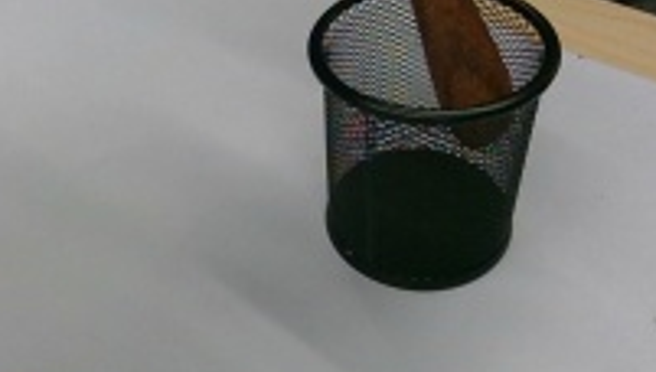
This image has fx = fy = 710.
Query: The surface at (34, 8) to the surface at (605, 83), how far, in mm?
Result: About 373 mm.
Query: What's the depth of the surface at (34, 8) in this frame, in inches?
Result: Around 19.0 in.
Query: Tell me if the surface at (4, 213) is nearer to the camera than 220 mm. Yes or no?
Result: No
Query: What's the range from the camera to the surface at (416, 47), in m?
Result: Around 0.309 m.
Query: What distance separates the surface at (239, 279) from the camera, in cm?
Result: It's about 30.9 cm away.
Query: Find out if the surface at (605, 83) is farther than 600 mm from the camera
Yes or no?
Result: No
